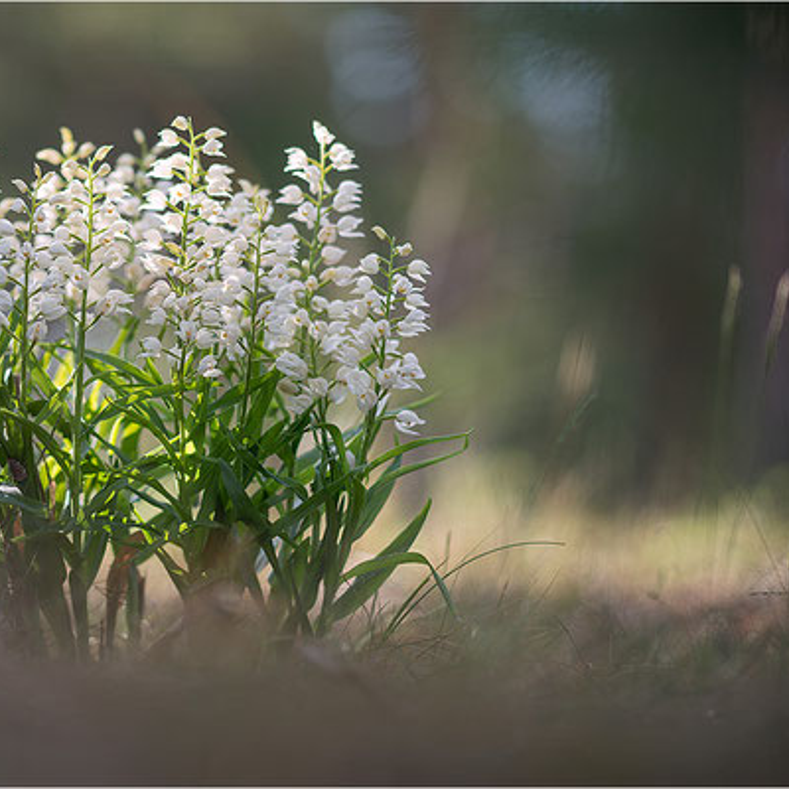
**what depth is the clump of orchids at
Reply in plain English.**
Depth: 33.8in.

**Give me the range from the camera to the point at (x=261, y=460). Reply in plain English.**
The depth is 31.9in.

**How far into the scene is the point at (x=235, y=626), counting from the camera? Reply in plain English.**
Depth: 29.7in.

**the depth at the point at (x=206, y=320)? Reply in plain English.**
31.6in or so.

